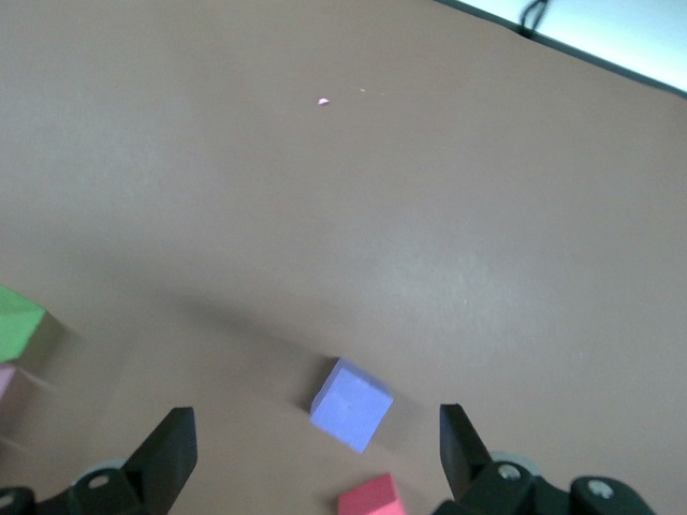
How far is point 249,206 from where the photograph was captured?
1.493 feet

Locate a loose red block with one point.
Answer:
(370, 500)

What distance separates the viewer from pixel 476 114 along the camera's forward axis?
460mm

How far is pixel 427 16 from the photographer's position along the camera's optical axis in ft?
1.533

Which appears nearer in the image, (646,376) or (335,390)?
(335,390)

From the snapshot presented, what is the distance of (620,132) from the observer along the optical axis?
45.7cm

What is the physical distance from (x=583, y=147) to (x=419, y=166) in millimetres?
184

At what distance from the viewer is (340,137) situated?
1.506ft

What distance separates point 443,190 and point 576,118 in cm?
17.1

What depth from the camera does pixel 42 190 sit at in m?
0.458

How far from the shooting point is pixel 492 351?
0.444 m

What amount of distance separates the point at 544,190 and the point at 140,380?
0.486 meters

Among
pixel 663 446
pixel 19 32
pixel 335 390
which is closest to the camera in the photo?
pixel 335 390

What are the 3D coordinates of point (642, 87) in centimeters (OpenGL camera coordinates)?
(33.2, 19.2, -46.0)

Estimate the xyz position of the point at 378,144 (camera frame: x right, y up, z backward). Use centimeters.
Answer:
(3.6, 12.7, -45.8)

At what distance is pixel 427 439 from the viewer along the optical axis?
43.9cm

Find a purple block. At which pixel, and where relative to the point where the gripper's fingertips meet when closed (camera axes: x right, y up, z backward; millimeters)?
(352, 403), offset (17, -74, -220)

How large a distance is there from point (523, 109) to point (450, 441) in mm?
429
